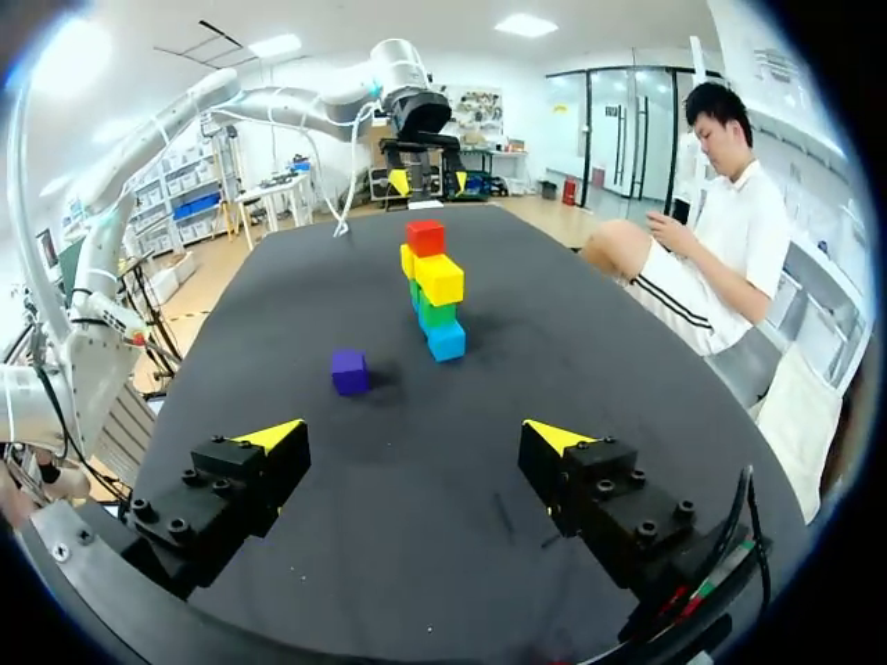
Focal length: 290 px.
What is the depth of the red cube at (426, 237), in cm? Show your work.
Actual size ~ 3.7 cm
Edges: (426, 220), (426, 256)
Size in pixels = 256 - 220 = 36 px
Distance from the camera = focal length * actual size / size in pixels = 290 * 3.7 / 36 = 29.8 cm
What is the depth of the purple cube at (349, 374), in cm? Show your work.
Actual size ~ 4.1 cm
Edges: (346, 349), (352, 393)
Size in pixels = sqrt((352 - 346)**2 + (393 - 349)**2) = 44 px
Distance from the camera = focal length * actual size / size in pixels = 290 * 4.1 / 44 = 27.0 cm
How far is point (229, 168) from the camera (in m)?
3.18
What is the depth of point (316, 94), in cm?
46.5
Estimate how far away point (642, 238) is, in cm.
58.3
